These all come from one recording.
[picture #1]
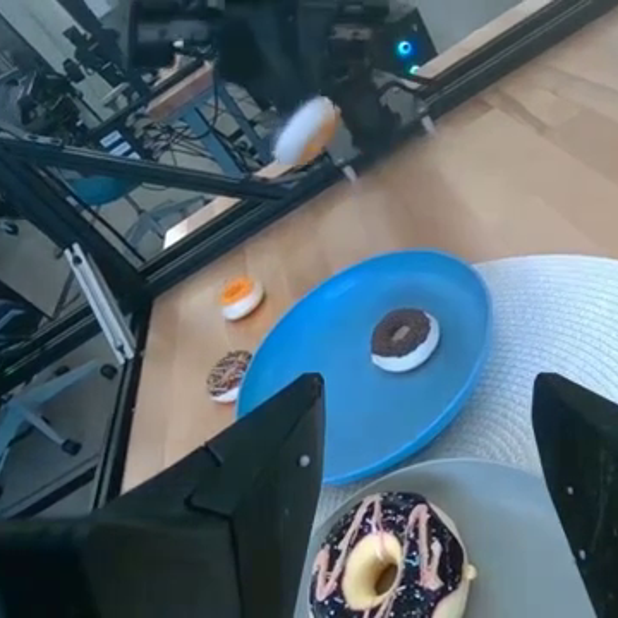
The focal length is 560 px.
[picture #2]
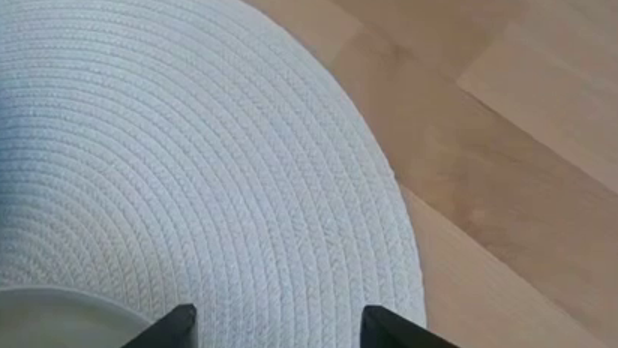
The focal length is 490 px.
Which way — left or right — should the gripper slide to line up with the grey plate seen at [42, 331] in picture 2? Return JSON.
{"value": "left"}
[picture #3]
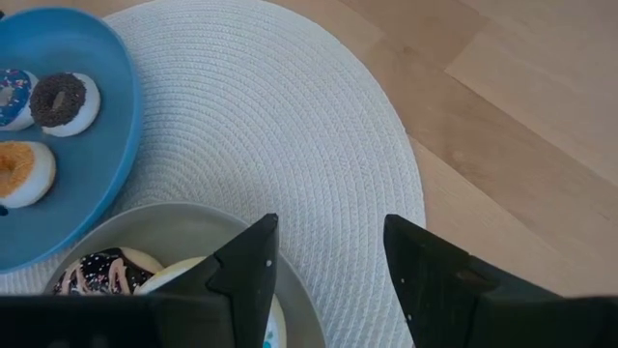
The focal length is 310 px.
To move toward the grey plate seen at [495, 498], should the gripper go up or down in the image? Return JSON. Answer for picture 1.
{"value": "down"}
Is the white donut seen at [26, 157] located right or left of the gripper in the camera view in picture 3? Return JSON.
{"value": "left"}
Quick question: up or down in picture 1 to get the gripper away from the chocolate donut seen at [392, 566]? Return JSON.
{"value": "up"}
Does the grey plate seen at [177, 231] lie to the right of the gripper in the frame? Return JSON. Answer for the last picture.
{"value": false}
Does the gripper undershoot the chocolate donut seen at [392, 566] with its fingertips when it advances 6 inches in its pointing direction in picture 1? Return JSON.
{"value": false}
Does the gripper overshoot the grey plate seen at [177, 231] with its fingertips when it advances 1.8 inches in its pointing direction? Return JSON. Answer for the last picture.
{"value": false}
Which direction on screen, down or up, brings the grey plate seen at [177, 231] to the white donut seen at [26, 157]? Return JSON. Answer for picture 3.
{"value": "up"}
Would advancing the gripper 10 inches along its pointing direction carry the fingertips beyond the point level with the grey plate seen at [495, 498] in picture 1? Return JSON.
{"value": true}
